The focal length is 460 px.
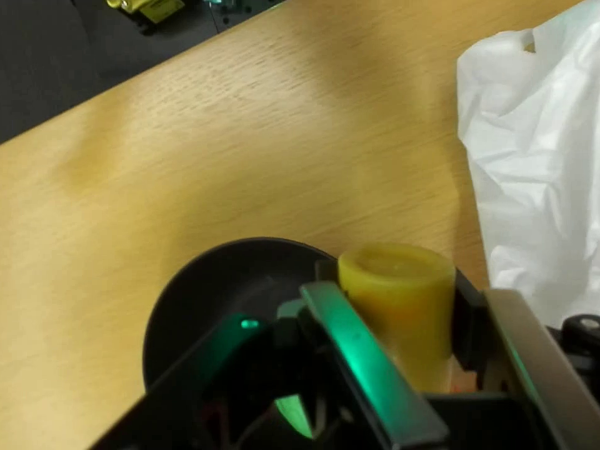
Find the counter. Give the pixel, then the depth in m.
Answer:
(40, 249), 0.406 m

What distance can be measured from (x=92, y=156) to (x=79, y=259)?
0.089 metres

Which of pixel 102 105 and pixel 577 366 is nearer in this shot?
pixel 577 366

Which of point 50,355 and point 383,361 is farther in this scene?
point 50,355

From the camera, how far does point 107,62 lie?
52.0 centimetres

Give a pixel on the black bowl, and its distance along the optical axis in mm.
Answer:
[209,281], 324 mm

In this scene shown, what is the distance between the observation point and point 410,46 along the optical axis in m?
0.331

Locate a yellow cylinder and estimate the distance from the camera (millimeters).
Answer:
[402,313], 134 millimeters

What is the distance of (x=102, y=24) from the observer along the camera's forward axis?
20.47 inches

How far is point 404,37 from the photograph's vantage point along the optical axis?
1.087 feet

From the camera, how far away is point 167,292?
301 millimetres

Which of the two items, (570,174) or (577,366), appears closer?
(577,366)

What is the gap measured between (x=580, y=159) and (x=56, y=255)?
0.400 m

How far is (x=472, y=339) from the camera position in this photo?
0.138 meters

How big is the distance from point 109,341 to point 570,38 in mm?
400

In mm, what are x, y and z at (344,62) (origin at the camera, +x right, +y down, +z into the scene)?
(33, -121, 341)

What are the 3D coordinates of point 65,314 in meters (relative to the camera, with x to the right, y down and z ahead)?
(-0.206, 0.079, 0.404)

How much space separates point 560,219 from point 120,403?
0.366 metres

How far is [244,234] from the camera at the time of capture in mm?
364

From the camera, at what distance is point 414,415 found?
0.077 metres
